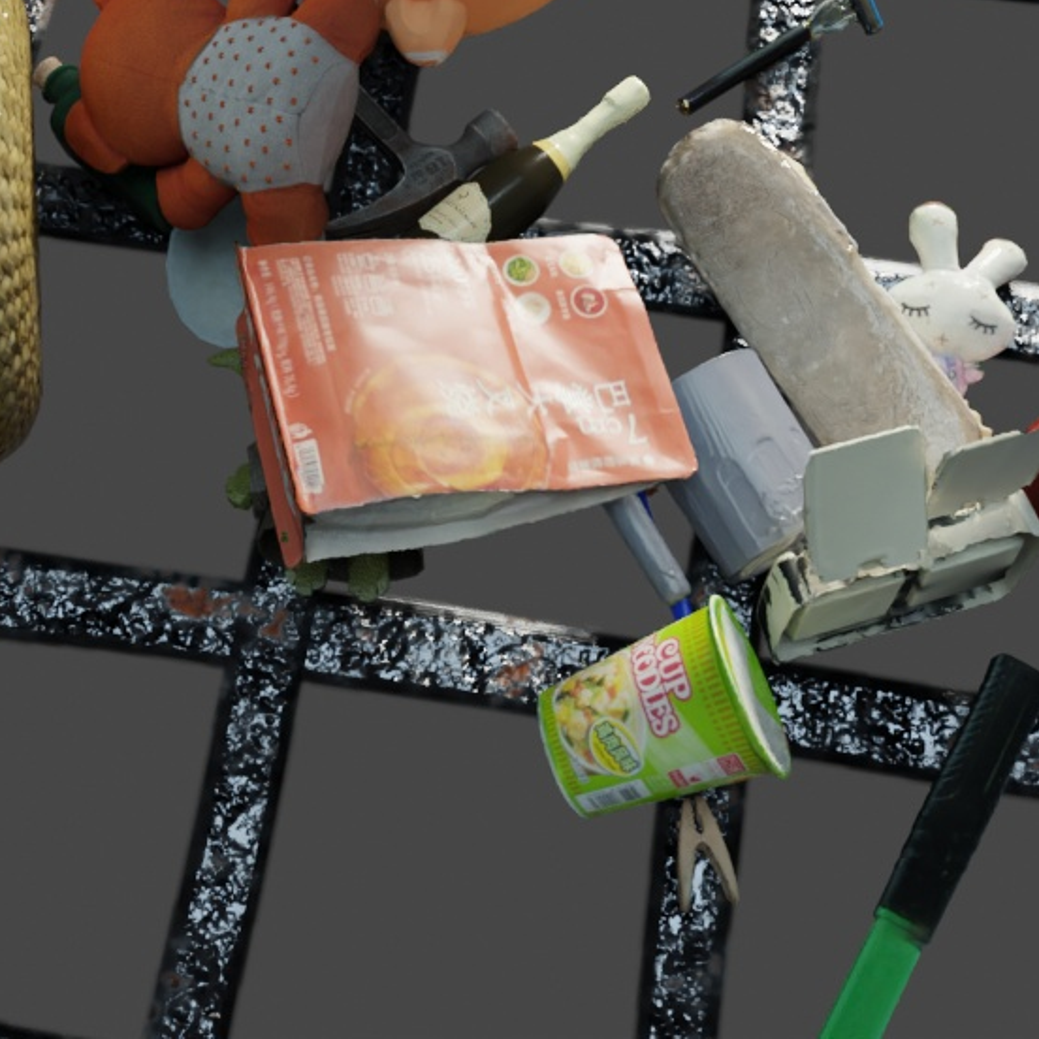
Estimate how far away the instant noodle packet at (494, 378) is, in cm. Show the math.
Opposite edges: (247, 396), (675, 396)
Actual size across the view: about 22.6 cm
Apparent size = 675 - 247 = 428 px
Focal length: about 1730 px
Depth = focal length * actual size / apparent size = 1730 * 22.6 / 428 = 91.4 cm
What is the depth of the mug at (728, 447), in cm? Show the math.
Opposite edges: (619, 533), (799, 423)
Actual size across the view: about 11.6 cm
Apparent size = sqrt((799 - 619)^2 + (533 - 423)^2) = 211 px
Depth = focal length * actual size / apparent size = 1730 * 11.6 / 211 = 95.1 cm
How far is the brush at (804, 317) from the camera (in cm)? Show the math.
Opposite edges: (689, 131), (929, 473)
Actual size across the view: about 24.0 cm
Apparent size = sqrt((929 - 689)^2 + (473 - 131)^2) = 418 px
Depth = focal length * actual size / apparent size = 1730 * 24.0 / 418 = 99.3 cm
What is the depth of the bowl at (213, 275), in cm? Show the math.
Opposite edges: (232, 200), (216, 348)
Actual size across the view: about 8.8 cm
Apparent size = sqrt((232 - 216)^2 + (348 - 200)^2) = 149 px
Depth = focal length * actual size / apparent size = 1730 * 8.8 / 149 = 102.2 cm
